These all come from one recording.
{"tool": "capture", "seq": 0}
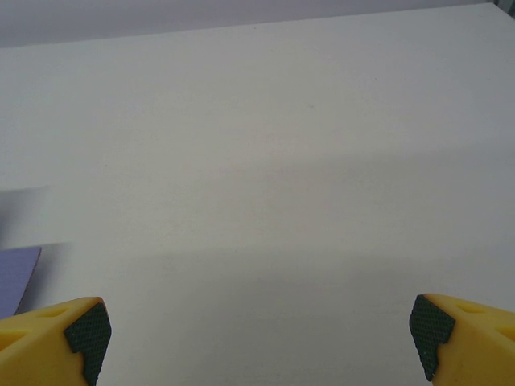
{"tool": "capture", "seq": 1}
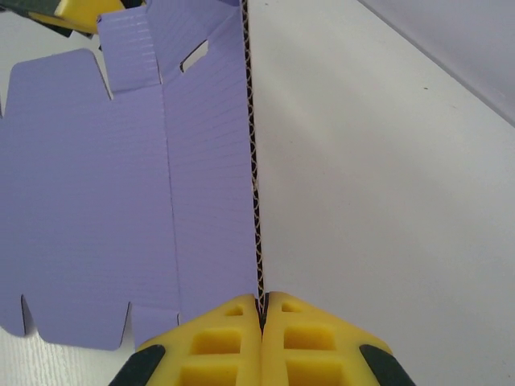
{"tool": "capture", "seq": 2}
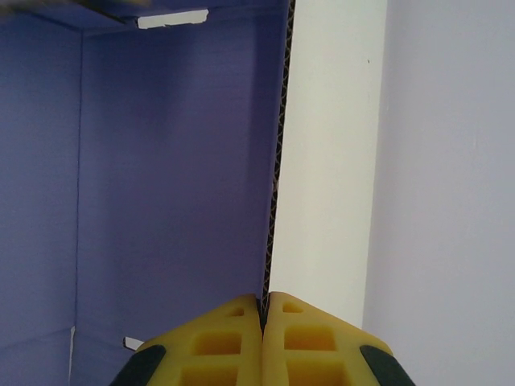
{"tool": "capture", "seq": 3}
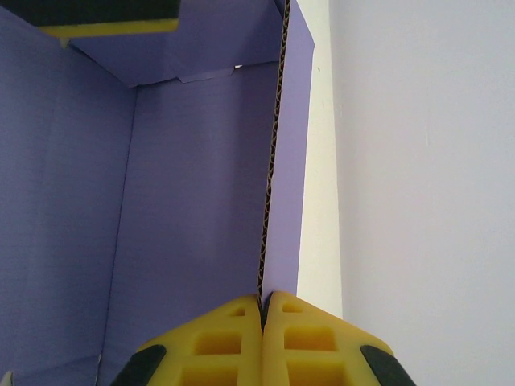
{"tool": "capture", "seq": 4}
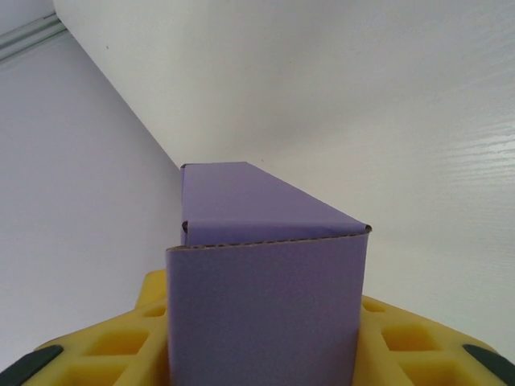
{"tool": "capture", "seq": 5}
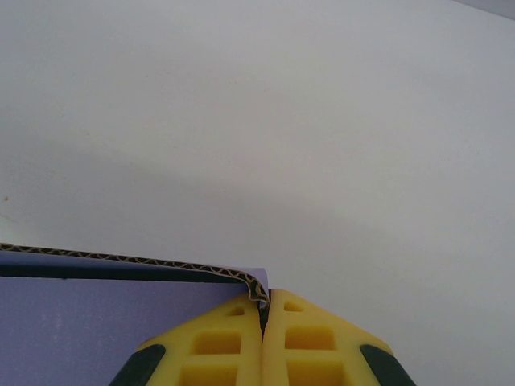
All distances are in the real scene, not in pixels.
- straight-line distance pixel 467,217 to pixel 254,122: 189mm.
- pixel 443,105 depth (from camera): 300mm.
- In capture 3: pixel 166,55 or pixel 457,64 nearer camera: Pixel 166,55.
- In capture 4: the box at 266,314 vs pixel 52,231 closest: The box at 266,314.
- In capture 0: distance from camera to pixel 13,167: 243mm.
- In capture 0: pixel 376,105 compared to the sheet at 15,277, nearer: The sheet at 15,277.
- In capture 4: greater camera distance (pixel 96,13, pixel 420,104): Pixel 96,13.
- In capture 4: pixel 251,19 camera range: 238mm.
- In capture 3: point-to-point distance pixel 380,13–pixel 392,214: 266mm.
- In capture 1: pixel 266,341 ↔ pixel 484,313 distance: 282mm.
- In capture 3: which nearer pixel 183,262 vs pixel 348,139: Pixel 183,262.
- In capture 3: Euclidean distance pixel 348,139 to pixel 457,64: 153mm.
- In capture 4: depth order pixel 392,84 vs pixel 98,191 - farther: Pixel 98,191.
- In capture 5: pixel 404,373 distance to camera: 55mm.
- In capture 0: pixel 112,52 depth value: 355mm.
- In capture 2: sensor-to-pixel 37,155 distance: 141mm.
